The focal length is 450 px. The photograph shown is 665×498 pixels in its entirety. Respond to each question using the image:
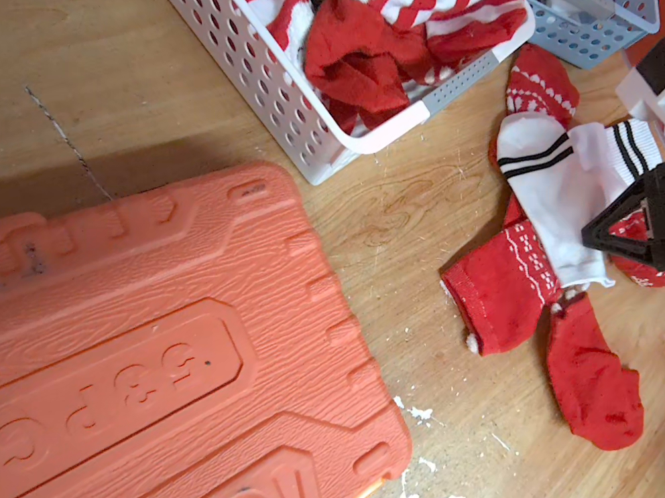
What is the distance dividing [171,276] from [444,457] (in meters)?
0.22

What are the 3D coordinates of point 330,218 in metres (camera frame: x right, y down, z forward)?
(0.001, -0.020, 0.333)

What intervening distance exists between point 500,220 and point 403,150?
0.11 metres

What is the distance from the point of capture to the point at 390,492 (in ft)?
0.97

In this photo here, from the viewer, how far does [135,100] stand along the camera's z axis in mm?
311

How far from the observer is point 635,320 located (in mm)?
410

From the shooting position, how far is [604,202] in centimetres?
38.1

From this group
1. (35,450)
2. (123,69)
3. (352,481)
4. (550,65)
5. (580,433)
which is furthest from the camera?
(550,65)

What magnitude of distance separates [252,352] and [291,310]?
0.094 feet

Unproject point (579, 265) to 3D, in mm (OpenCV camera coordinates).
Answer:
(210, 13, 352)

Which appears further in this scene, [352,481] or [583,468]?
[583,468]

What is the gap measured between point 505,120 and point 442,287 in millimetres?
166

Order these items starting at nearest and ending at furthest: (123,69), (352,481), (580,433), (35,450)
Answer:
1. (35,450)
2. (352,481)
3. (123,69)
4. (580,433)

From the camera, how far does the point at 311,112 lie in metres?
0.27

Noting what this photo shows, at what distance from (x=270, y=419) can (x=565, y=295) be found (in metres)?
0.29

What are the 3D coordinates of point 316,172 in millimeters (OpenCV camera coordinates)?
(-8, -47, 309)

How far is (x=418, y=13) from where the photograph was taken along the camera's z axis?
329 mm

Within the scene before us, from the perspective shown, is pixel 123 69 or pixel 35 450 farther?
pixel 123 69

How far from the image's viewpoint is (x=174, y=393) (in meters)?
0.23

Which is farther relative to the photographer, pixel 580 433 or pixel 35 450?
pixel 580 433

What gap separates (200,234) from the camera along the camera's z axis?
246 mm

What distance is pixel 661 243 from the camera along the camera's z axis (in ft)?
0.91

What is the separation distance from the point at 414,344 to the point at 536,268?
0.12 meters
